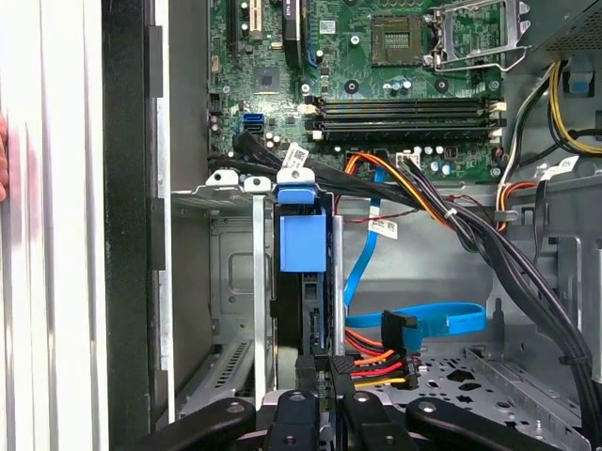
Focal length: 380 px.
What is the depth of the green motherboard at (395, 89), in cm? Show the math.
Physical span ≈ 24.4 cm
Edges: (210, 87), (500, 91)
Span in the image = sqrt((500 - 210)^2 + (91 - 87)^2) = 290 px
Depth = focal length * physical span / span in the image = 380 * 24.4 / 290 = 32.0 cm
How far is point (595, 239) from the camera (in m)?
0.211
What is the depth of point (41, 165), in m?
0.339
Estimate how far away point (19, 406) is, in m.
0.340
